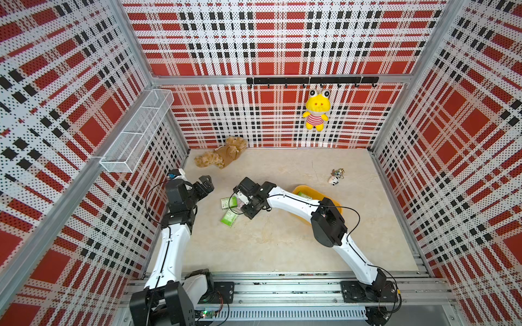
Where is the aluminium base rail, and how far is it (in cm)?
(266, 298), 74.0 cm
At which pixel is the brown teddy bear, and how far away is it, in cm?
(234, 146), 106.9 cm
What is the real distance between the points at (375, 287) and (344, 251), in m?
0.169
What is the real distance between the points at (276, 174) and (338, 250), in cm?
57.5
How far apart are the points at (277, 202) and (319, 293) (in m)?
0.415
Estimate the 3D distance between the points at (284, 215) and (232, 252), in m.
0.287
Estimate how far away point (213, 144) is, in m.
1.272
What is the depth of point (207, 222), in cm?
93.6
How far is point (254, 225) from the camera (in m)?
0.933
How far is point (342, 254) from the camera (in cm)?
62.4
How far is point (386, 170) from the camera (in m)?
1.174
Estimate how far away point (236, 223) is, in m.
0.933
